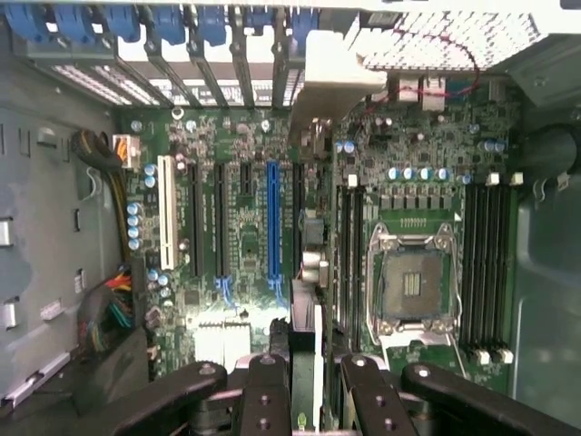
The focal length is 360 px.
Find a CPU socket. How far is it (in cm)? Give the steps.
Location: (410, 286)
Edge pixels: (410, 234), (410, 342)
Size in pixels = 342 - 234 = 108 px
Actual size ≈ 8.9 cm
Distance = focal length * actual size / size in pixels = 360 * 8.9 / 108 = 29.7 cm
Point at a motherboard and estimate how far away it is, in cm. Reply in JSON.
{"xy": [245, 236], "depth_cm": 29.0}
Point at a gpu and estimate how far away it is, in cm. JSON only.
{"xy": [305, 320], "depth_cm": 13.2}
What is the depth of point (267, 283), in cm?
29.2
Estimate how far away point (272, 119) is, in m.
0.28
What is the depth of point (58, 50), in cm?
16.7
